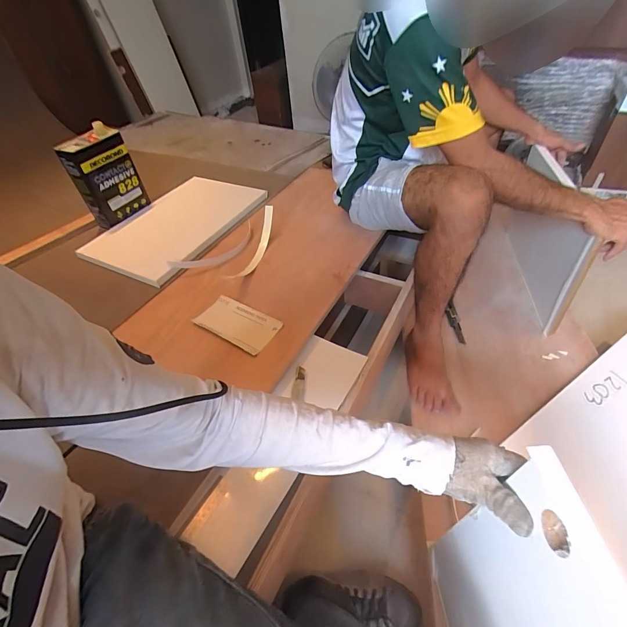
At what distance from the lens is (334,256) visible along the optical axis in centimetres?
91.6

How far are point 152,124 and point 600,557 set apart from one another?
2326 mm

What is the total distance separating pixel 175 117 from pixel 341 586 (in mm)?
2197

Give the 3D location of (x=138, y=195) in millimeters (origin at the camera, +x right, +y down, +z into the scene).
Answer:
(-556, -373, 1087)

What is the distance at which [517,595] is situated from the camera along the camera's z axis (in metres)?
0.359

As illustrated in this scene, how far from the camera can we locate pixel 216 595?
31.8 cm

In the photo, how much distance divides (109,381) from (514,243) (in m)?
1.299

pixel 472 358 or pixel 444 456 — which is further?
pixel 472 358

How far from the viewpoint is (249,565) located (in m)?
0.464

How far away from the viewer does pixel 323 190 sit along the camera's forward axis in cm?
112.9

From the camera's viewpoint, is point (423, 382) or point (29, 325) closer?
point (29, 325)

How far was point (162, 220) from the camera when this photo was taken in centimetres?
124.5

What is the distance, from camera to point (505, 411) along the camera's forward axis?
0.757 meters

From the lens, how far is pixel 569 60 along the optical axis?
4.827 ft

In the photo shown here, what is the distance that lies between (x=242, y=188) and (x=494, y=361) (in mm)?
949

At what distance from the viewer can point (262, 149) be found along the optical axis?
4.869ft

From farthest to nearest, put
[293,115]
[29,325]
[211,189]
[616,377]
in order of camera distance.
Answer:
[293,115] → [211,189] → [616,377] → [29,325]

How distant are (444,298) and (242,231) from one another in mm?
611

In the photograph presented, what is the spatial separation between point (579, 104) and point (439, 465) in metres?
1.946

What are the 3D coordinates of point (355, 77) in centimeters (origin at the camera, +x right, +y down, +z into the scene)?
(8.0, -45.7, 66.3)

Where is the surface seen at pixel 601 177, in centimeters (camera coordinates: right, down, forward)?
(124.4, -58.5, 147.7)

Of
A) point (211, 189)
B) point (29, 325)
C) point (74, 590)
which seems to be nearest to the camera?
point (29, 325)

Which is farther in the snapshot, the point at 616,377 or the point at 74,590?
the point at 616,377
